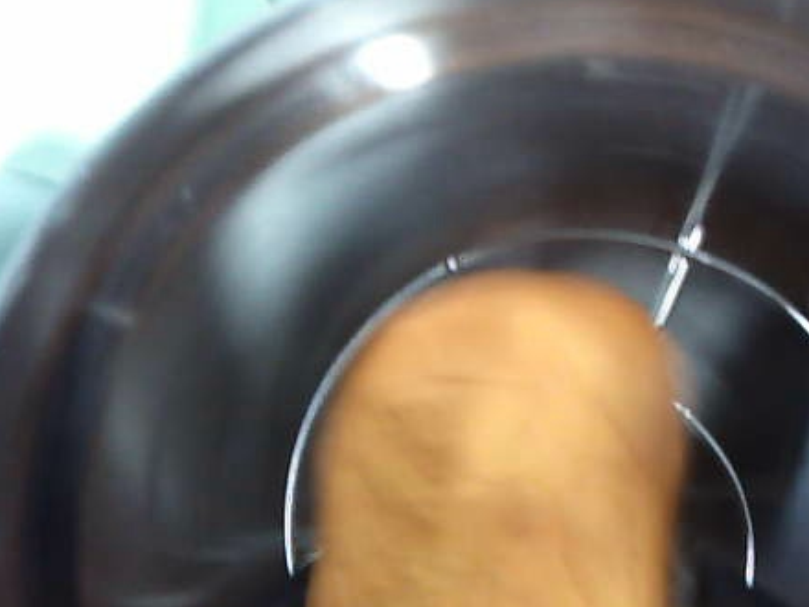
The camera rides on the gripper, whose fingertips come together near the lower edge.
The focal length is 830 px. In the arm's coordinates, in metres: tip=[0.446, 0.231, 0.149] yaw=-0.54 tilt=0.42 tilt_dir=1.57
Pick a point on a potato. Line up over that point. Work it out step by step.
Potato: pixel (486, 556)
Where the gripper would land: (512, 586)
Offset right in the image ~ 0.004 m
Offset up in the image ~ 0.011 m
Image right, in the arm's axes = (cos(yaw), sin(yaw)) = (cos(-0.54), sin(-0.54)) = (0.858, -0.514)
Image up, in the arm's axes = (-sin(yaw), cos(yaw)) = (0.514, 0.858)
Move = offset right * image right + offset up * image up = 0.004 * (0.858, -0.514) + 0.011 * (0.514, 0.858) = (0.009, 0.007) m
Target = tip + move = (0.446, 0.231) + (0.009, 0.007) = (0.455, 0.238) m
Distance to move = sqrt(0.009**2 + 0.007**2) = 0.011 m
Lined up already (within 0.02 m)? 0.011 < 0.02, so yes
